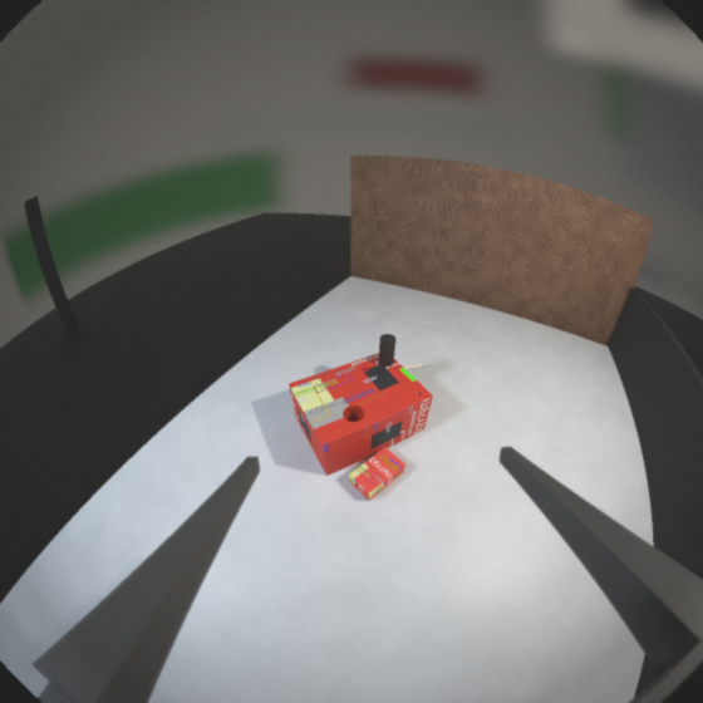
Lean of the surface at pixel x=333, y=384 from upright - 90°
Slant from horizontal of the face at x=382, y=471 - 1°
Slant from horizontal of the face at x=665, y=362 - 90°
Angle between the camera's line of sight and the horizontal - 37°
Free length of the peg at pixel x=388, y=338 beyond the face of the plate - 4.2 cm
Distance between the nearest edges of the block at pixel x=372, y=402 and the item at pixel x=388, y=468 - 0.8 cm
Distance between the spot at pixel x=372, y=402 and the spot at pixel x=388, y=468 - 8.5 cm
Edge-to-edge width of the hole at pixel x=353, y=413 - 2.6 cm
